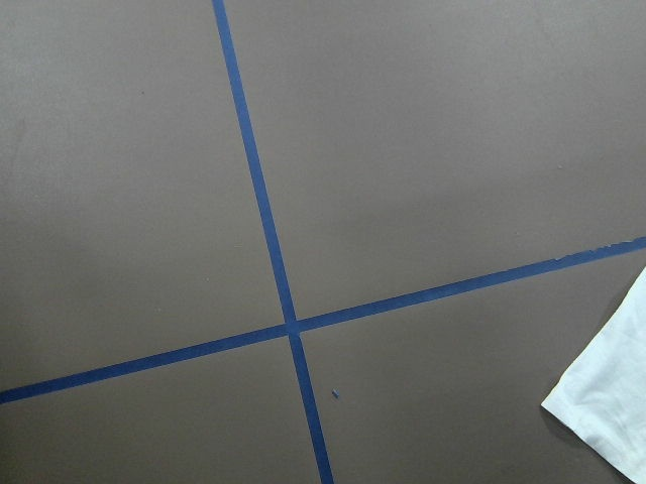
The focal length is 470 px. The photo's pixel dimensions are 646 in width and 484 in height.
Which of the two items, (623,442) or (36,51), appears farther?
(36,51)

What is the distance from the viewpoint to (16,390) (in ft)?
1.285

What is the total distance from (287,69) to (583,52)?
10.49 inches

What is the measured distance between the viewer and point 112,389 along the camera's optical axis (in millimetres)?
392

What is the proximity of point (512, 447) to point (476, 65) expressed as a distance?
33.0 cm

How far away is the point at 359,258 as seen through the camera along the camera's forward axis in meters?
0.403

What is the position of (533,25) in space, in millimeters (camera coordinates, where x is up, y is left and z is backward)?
(198, -189, -422)

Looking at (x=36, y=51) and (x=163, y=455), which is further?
(x=36, y=51)

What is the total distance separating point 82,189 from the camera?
1.338 ft

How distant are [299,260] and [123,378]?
17.7cm

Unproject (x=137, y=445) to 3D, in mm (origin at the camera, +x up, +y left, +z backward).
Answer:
(-166, 154, -388)

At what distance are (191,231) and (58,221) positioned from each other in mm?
116

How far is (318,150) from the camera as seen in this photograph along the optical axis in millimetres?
411

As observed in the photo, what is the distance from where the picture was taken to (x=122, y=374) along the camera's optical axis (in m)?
0.394

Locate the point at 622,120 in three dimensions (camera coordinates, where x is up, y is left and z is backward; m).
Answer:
(0.110, -0.264, -0.414)

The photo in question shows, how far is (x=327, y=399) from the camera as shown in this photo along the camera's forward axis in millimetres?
392

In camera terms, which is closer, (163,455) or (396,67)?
(163,455)

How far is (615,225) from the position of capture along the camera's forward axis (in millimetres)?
405

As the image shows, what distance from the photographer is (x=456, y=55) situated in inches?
16.51

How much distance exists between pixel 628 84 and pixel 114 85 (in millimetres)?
458

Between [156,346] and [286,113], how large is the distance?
0.752 ft
